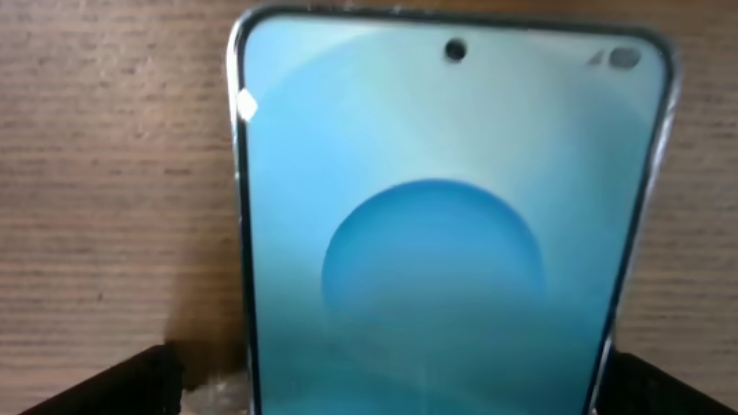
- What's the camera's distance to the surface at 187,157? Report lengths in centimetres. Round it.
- 9 centimetres
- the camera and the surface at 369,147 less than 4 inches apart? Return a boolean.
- true
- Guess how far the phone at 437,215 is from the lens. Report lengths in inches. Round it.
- 3 inches
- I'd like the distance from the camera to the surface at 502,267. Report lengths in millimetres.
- 79 millimetres
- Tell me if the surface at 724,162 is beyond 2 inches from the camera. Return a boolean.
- true
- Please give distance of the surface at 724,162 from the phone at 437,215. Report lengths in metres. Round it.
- 0.06 metres
